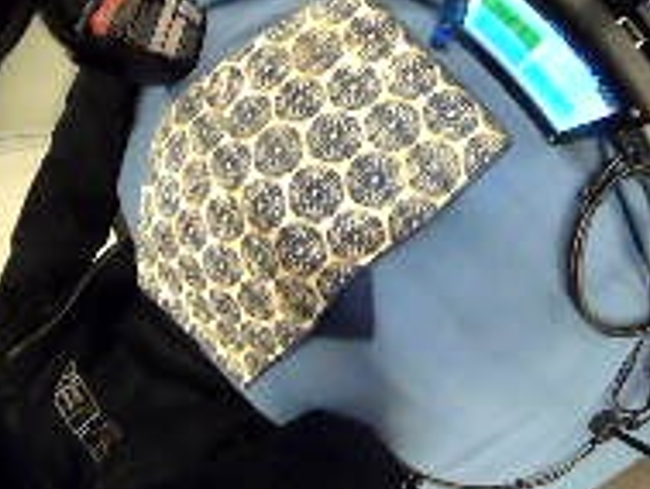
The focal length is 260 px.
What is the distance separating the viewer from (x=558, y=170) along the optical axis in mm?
140

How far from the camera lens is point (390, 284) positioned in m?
0.19

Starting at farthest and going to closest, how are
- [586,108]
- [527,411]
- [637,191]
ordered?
1. [527,411]
2. [637,191]
3. [586,108]

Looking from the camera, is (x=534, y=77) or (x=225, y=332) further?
(x=225, y=332)

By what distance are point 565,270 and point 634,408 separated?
0.23m

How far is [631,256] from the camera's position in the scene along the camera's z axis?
12.0 cm

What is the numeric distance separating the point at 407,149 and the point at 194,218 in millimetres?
185

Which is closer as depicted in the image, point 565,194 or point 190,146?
point 565,194

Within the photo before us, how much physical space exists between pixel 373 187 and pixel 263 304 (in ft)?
0.43

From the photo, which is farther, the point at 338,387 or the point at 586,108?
the point at 338,387

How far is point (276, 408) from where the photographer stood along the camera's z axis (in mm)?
251

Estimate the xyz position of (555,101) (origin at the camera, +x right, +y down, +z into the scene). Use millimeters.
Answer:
(125, -88, 103)

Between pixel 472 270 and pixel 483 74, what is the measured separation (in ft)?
0.49

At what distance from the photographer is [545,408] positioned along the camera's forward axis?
164mm

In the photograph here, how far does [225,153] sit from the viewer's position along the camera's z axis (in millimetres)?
213

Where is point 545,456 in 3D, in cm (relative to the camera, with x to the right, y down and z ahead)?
(22.3, 24.8, 17.2)

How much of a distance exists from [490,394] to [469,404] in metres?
0.02

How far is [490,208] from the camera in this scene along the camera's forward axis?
6.34 inches

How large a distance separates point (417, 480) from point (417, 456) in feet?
0.17

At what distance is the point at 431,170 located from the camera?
169mm

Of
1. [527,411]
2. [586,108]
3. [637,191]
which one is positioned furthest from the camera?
[527,411]

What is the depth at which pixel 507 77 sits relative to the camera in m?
0.13

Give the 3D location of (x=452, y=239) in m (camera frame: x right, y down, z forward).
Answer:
(0.088, -0.004, 0.172)
